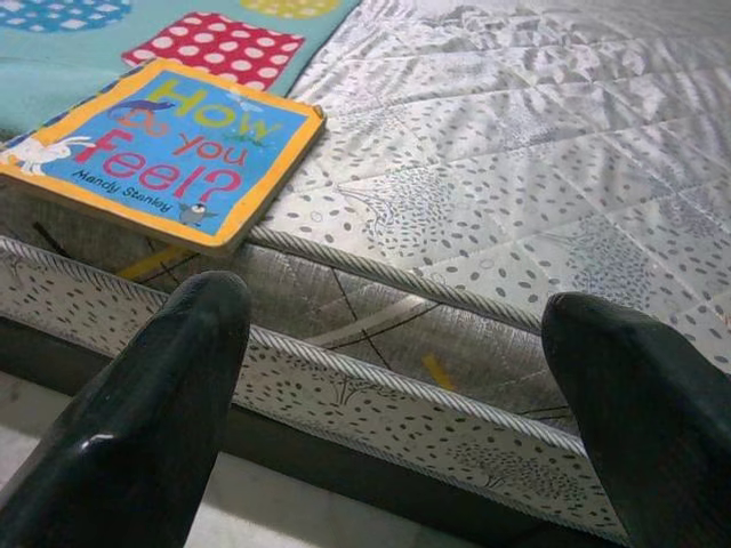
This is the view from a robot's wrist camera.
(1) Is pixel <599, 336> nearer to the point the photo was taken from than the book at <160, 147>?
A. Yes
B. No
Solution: A
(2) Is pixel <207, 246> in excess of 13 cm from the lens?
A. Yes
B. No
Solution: A
